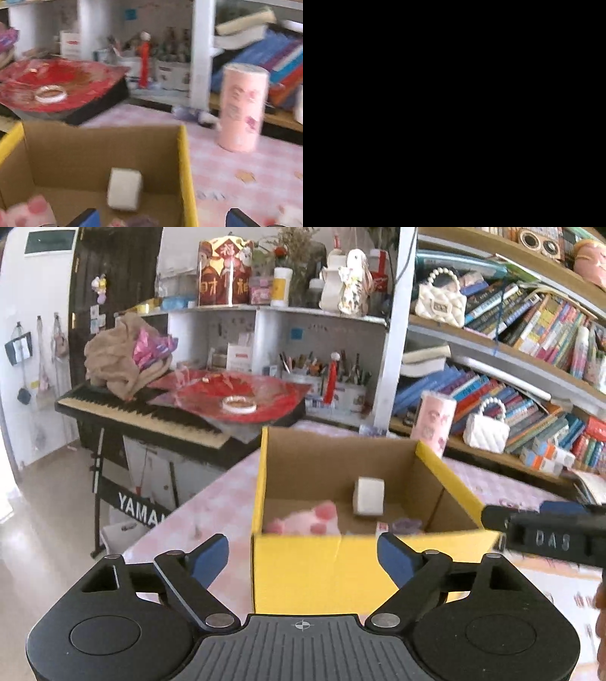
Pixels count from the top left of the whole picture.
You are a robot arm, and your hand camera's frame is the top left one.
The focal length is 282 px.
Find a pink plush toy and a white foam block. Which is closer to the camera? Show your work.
Pink plush toy: pixel (21, 216), depth: about 27.3 cm
White foam block: pixel (124, 188), depth: about 37.7 cm
Compare the depths: 27.3 < 37.7
Closer to the camera: pink plush toy
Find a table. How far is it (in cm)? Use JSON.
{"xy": [266, 175], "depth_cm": 48.3}
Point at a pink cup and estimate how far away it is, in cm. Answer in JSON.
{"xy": [243, 107], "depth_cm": 50.4}
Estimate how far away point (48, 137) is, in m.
0.384
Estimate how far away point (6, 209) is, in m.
0.330
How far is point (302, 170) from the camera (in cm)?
50.0
